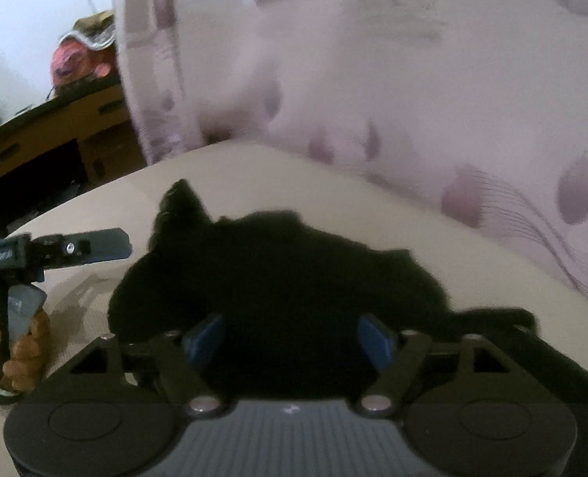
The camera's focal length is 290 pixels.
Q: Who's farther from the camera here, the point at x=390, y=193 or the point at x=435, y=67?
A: The point at x=390, y=193.
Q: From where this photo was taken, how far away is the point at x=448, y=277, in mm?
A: About 265mm.
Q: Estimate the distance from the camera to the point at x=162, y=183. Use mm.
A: About 474mm.
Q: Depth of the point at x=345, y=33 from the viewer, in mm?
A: About 330mm.
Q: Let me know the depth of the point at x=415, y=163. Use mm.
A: About 347mm.
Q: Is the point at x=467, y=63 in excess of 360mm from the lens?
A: Nope.
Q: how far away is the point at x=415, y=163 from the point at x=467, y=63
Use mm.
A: About 152mm.
